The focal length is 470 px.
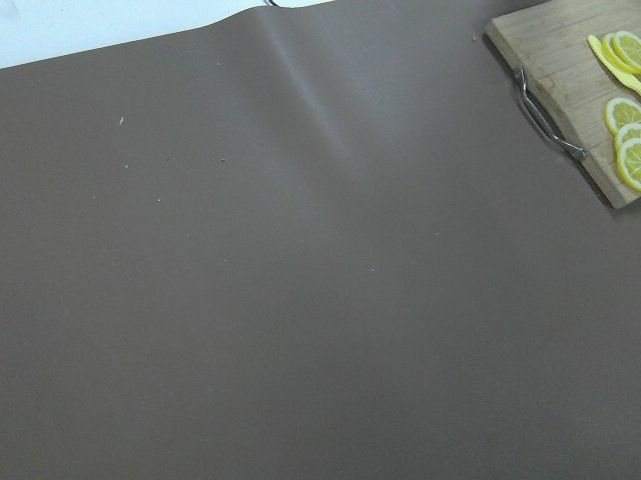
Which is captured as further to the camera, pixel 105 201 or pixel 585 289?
pixel 585 289

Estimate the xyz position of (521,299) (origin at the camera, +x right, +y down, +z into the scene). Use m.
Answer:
(0.175, 0.050, 0.406)

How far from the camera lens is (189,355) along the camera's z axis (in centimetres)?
33.1

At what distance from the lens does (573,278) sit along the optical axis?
1.396 feet

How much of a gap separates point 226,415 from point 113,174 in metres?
0.203

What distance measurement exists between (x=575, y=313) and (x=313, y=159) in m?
0.269

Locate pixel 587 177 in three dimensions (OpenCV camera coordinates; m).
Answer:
(0.270, -0.066, 0.472)

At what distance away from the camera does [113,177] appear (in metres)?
0.364

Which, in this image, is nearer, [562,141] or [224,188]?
[224,188]

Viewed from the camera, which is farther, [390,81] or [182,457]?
[390,81]

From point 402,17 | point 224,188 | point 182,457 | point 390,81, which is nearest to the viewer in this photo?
point 182,457

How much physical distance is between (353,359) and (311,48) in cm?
29.6

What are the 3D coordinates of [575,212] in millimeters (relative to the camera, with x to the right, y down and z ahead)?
(248, -30, 453)

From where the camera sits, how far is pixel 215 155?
1.280 ft

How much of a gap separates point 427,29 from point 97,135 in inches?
13.64

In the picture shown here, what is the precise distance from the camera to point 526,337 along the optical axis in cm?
39.5

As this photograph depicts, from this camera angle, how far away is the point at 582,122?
1.558 feet

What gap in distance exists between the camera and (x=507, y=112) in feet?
1.570

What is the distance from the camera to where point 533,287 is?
0.413 meters

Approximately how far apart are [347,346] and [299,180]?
14.5 centimetres

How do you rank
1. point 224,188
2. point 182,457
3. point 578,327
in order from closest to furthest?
point 182,457 < point 224,188 < point 578,327

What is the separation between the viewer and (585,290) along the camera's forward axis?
42.4 cm

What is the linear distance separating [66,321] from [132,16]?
308 mm
